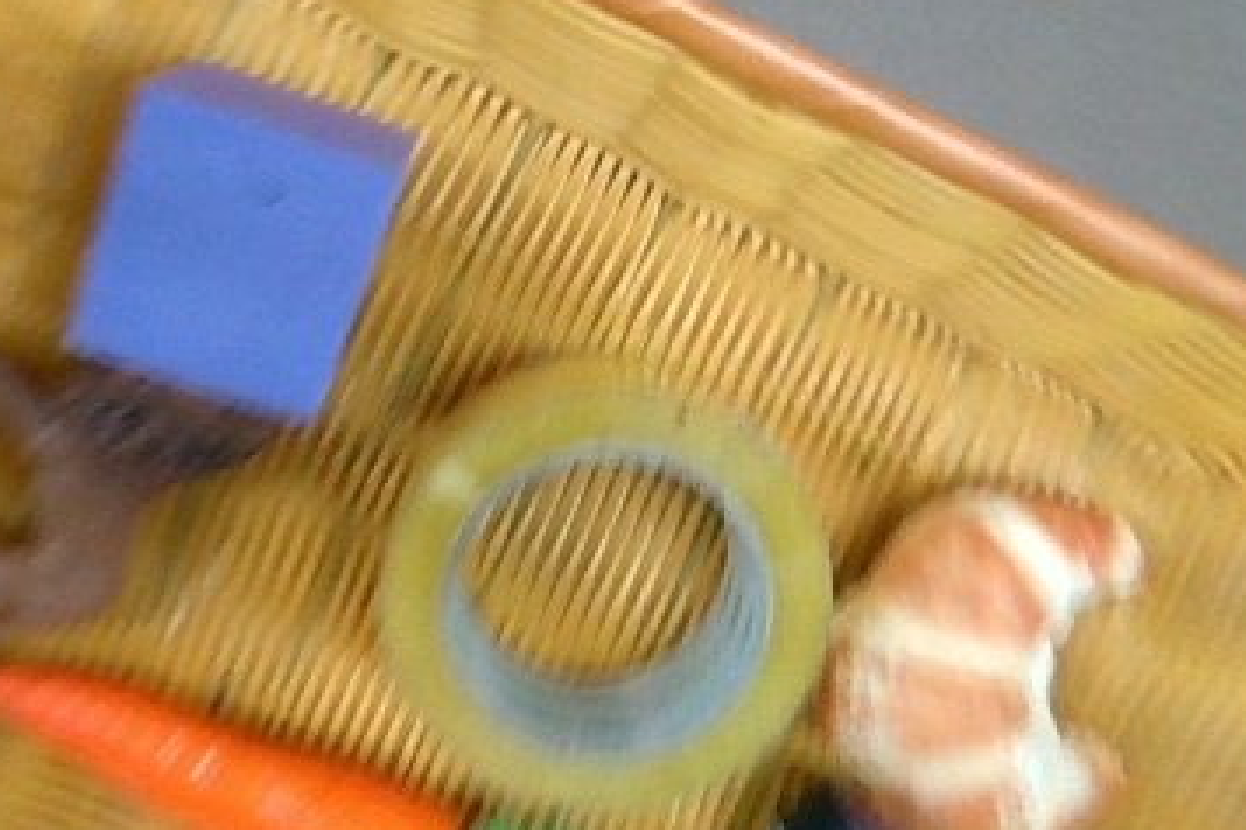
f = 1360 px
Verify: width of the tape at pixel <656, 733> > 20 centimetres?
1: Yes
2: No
2: No
